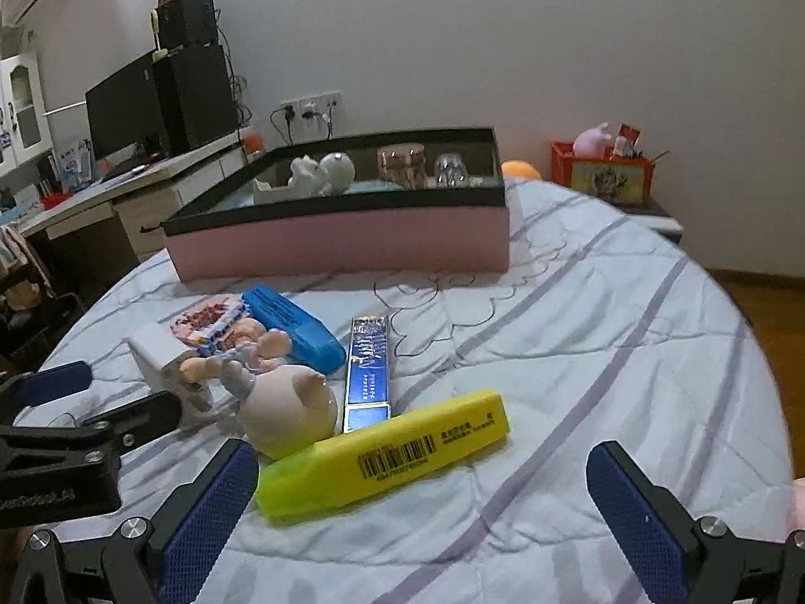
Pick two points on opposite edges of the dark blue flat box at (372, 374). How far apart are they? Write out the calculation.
Actual size: about 1.9 cm
Opposite edges: (347, 374), (389, 374)
Apparent size = 389 - 347 = 42 px
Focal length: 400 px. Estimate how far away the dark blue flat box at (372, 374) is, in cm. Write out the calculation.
Distance from the camera = focal length * actual size / apparent size = 400 * 1.9 / 42 = 18.1 cm
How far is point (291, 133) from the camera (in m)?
1.272
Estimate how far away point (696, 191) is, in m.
1.201
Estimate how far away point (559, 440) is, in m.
0.146
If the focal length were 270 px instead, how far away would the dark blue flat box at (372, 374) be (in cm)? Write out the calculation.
Distance from the camera = focal length * actual size / apparent size = 270 * 1.9 / 42 = 12.2 cm
